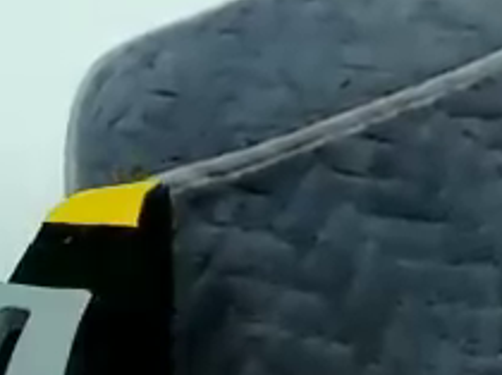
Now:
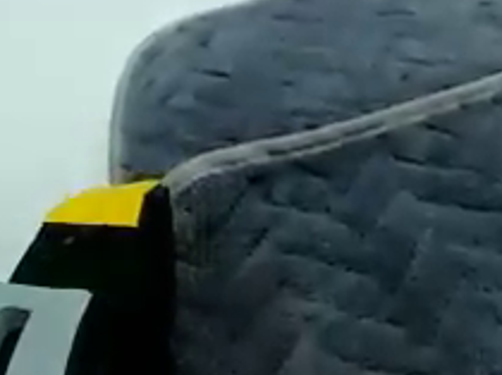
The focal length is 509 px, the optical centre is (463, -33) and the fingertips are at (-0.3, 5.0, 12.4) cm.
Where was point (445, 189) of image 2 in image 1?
[386, 201]
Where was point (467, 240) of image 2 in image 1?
[410, 252]
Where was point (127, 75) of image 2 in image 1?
[79, 100]
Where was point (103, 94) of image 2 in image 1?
[58, 122]
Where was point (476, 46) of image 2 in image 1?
[420, 48]
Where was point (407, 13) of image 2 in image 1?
[349, 18]
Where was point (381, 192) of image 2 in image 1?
[321, 207]
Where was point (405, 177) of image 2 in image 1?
[345, 191]
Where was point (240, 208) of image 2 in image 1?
[184, 232]
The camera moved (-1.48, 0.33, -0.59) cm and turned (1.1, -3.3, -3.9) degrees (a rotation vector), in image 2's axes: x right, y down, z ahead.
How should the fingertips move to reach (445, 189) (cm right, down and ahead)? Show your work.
Same point in image 1: (386, 201)
Lens distortion: too large to triangulate
Estimated depth ≈ 15.2 cm
Right of the camera ≈ -0.6 cm
Down from the camera ≈ 7.1 cm
From the fingertips = (right, down, depth) - fingertips = (-0.6, 7.1, 15.2) - (-0.3, 5.0, 12.4) = (-0.3, 2.1, 2.8) cm
Would the fingertips close on that exact spot? no
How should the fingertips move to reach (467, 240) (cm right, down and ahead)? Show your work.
Same point in image 1: (410, 252)
Lens distortion: too large to triangulate
Estimated depth ≈ 13.5 cm
Right of the camera ≈ 0.1 cm
Down from the camera ≈ 8.0 cm
From the fingertips = (right, down, depth) - fingertips = (0.1, 8.0, 13.5) - (-0.3, 5.0, 12.4) = (0.4, 3.0, 1.1) cm
Would the fingertips close on that exact spot? no
